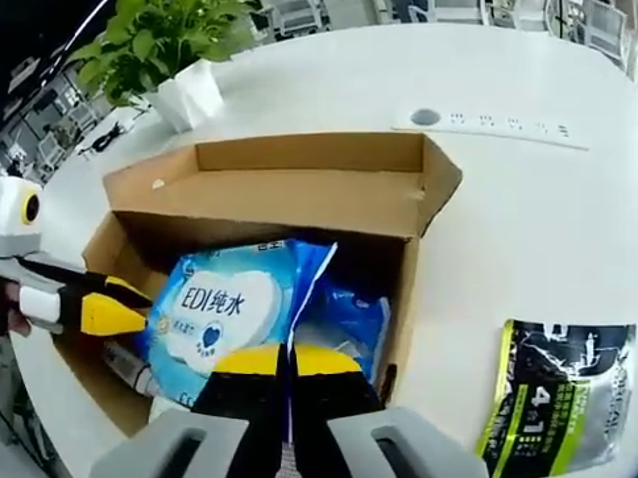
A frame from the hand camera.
Prompt: Work out how far the potted plant @ 174,42 is from the blue wipes pack @ 227,306. Report lengths in centimeters. Leave out the unit.
Response: 47.5

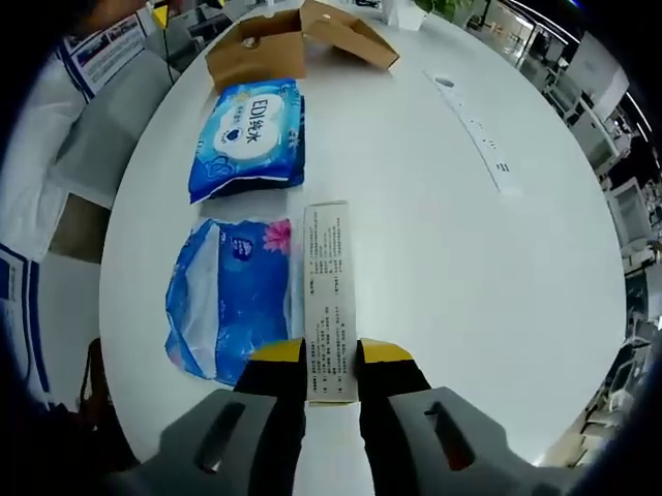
Prompt: Work out how far the long white carton @ 331,279 is from the blue-and-white soft wipes pack @ 248,134. Report lengths in centimeters. Leave out the unit.
Response: 17.0

